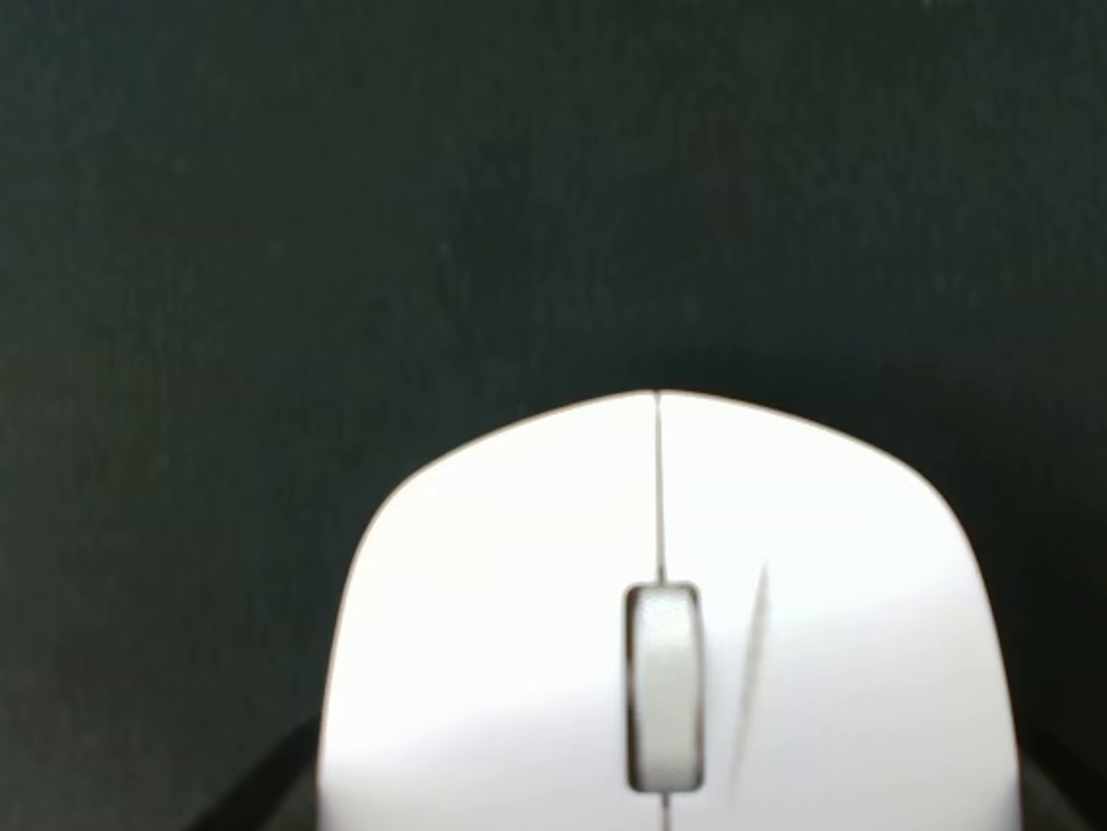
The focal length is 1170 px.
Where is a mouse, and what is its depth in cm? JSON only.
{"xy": [668, 674], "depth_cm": 9.2}
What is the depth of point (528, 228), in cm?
11.0
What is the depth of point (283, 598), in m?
0.116
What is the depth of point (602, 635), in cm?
9.3
